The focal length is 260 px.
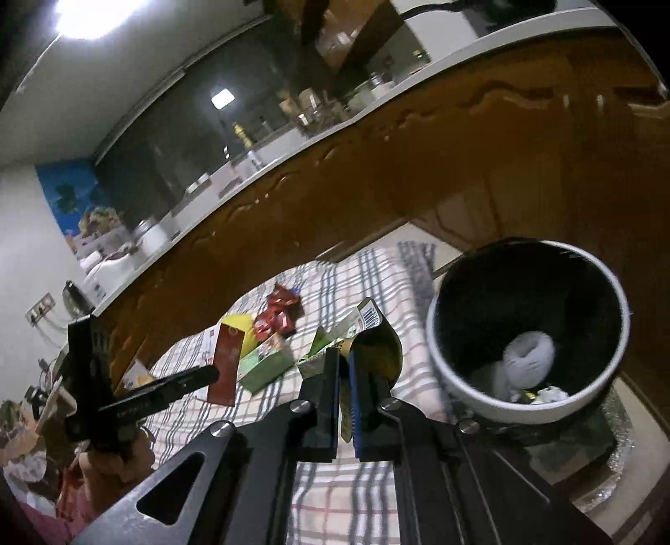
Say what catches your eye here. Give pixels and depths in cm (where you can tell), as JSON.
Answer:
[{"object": "white trash bin", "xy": [524, 413], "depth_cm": 12.5}, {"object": "crumpled green pouch", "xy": [364, 323], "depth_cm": 13.9}, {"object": "white foam net", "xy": [528, 361]}]

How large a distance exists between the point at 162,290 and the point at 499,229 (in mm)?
1584

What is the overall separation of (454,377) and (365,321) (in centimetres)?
9.3

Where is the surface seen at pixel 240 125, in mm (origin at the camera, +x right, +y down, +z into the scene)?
(-831, -1338, 1700)

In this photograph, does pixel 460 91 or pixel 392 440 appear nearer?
pixel 392 440

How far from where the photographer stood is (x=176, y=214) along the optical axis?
182.0 centimetres

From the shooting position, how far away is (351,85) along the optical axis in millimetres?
1654

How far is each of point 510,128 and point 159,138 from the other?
2.56 m

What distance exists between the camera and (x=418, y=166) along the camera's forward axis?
96.3cm

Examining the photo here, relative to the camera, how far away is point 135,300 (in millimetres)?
962

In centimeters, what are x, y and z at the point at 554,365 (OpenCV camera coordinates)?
(27.3, 9.9, 23.8)

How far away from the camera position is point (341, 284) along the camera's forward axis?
17.45 inches

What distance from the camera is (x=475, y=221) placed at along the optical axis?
82.0cm

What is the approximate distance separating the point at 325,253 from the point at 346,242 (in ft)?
0.51

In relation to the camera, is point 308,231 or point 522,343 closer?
point 522,343

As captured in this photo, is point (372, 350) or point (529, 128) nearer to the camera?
point (372, 350)

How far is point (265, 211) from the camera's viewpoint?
1.47 meters

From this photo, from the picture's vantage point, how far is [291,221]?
151.7 cm
